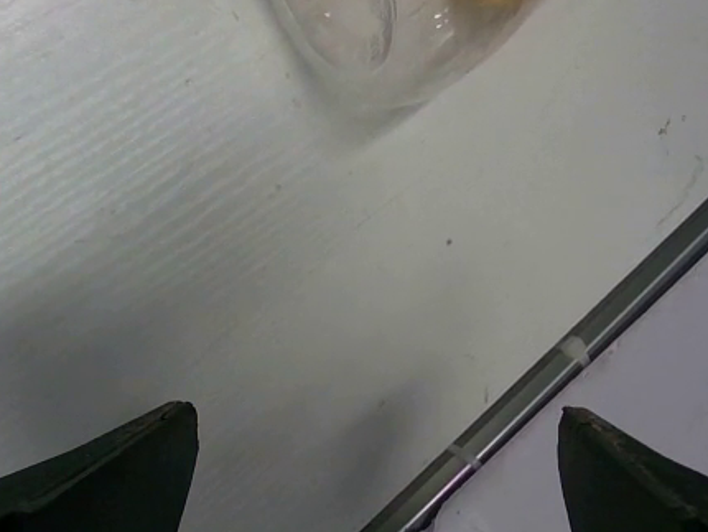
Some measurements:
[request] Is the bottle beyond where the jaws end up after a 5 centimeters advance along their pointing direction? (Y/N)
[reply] Y
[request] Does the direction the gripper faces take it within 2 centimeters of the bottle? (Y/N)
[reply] N
